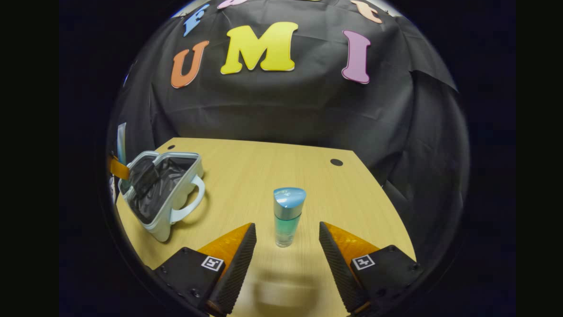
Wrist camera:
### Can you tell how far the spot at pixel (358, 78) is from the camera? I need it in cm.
Maybe 56.9 centimetres.

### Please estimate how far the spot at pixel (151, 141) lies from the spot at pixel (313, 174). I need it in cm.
Approximately 113.9 centimetres.

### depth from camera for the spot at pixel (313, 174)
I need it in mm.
514 millimetres.

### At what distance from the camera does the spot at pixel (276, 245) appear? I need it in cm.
26.8 centimetres, roughly.

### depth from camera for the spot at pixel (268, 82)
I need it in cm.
It's roughly 62.0 centimetres from the lens.

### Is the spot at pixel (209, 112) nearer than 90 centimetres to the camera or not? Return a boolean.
True

